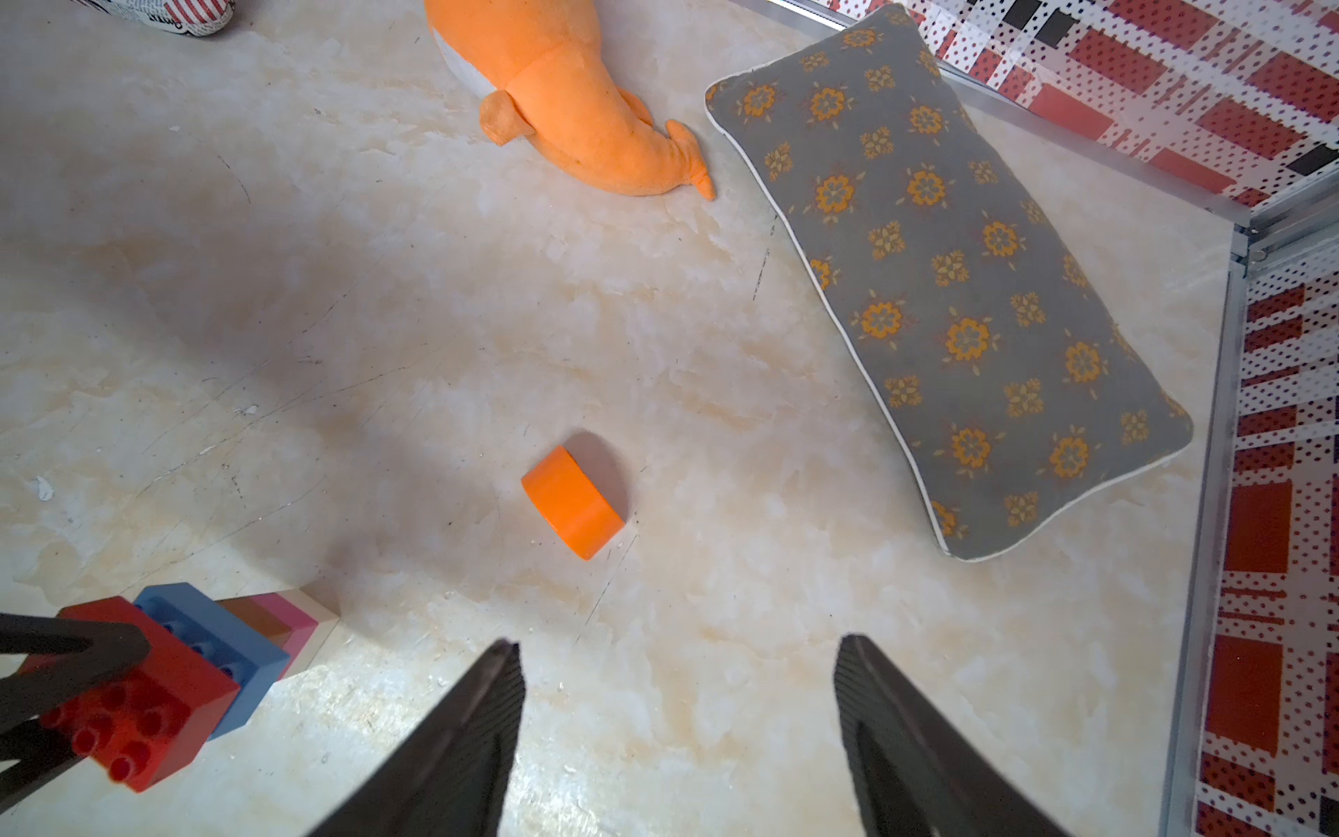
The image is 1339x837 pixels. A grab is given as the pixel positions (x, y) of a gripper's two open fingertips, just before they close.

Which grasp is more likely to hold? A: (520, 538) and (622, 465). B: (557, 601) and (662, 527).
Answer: A

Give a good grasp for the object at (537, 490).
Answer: [[541, 535], [607, 474]]

